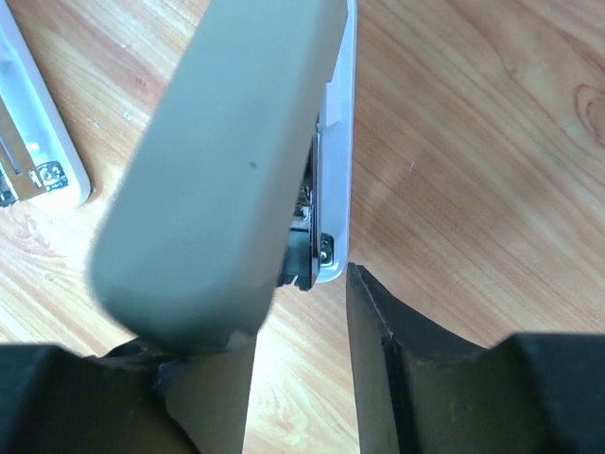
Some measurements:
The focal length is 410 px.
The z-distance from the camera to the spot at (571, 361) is 3 centimetres.
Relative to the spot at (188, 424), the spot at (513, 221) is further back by 8 centimetres.
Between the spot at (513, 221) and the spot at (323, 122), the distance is 8 centimetres.
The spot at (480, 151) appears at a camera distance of 13 centimetres.
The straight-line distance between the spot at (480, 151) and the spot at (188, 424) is 12 centimetres.
